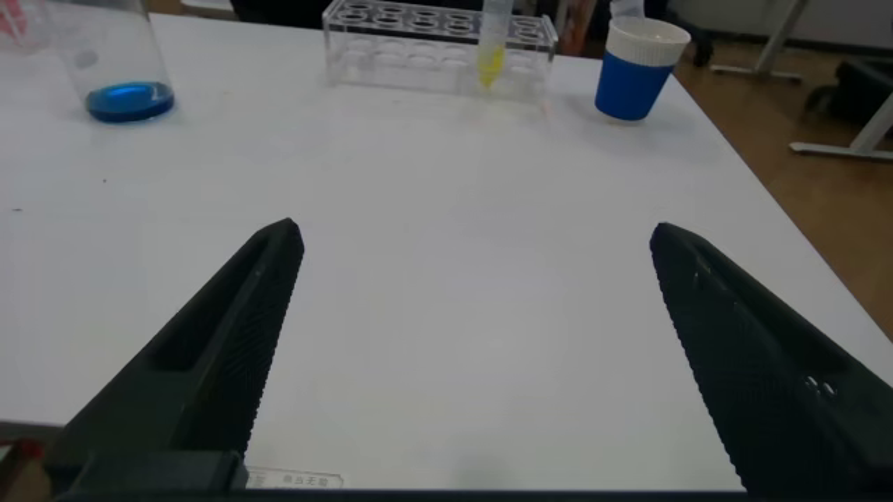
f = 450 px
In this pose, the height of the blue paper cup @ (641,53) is 93 millimetres.
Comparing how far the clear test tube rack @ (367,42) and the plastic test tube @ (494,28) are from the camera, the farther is the clear test tube rack.
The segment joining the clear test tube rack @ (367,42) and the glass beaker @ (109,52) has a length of 295 millimetres.
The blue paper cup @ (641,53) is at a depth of 429 millimetres.
